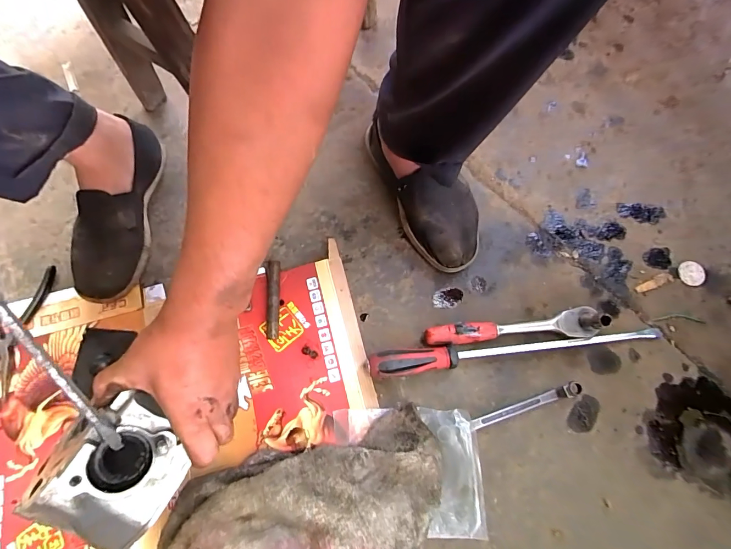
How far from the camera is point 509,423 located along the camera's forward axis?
0.495 metres

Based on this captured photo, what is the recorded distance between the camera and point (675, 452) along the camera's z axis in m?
0.490

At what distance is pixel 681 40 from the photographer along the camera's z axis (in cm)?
62.4

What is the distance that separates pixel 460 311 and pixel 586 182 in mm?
298

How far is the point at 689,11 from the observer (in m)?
0.645

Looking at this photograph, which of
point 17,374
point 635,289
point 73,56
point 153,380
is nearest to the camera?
point 153,380

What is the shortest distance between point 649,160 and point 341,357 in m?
0.587

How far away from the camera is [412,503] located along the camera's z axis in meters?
0.418

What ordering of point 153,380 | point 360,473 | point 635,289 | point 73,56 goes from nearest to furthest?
point 153,380, point 360,473, point 635,289, point 73,56

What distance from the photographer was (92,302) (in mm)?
510

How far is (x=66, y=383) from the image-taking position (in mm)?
274

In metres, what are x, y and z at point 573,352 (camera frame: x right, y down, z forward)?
(0.291, 0.110, 0.519)

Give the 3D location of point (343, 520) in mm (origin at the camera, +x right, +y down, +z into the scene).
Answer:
(-23, 252, 381)

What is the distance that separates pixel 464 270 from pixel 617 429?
0.287 meters

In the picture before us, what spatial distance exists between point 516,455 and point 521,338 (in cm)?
15.2

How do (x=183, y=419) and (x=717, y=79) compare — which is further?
(x=717, y=79)

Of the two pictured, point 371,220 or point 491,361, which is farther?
point 371,220

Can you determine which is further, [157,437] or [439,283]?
[439,283]

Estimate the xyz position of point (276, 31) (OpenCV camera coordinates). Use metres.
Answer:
(-0.045, -0.123, 0.188)

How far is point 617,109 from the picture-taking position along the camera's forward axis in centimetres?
61.9

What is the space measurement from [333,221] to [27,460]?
0.498m

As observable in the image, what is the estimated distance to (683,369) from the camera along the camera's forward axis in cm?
51.6

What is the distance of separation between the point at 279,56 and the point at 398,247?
0.366 m
